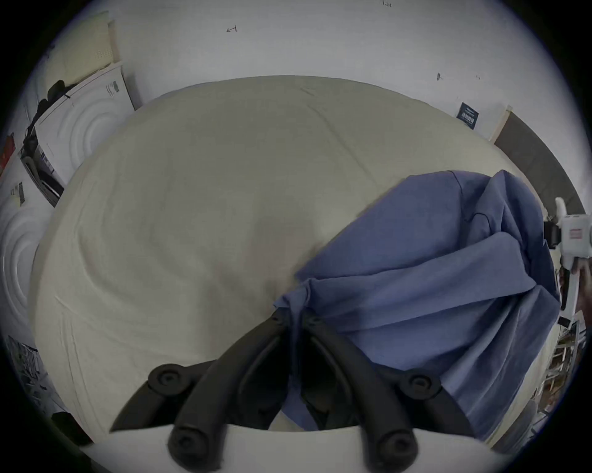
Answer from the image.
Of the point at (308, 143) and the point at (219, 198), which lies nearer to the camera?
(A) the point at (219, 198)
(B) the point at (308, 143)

A

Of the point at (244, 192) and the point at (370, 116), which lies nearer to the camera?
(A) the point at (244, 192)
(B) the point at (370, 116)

A

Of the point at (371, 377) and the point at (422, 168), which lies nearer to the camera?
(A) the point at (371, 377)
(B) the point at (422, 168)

A

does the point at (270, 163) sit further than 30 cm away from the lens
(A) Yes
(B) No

B

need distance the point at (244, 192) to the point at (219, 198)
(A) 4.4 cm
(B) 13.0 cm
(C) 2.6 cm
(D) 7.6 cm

C

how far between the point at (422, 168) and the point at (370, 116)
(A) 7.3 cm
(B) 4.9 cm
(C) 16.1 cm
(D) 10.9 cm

C

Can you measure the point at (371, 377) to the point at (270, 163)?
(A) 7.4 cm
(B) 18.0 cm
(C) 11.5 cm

B

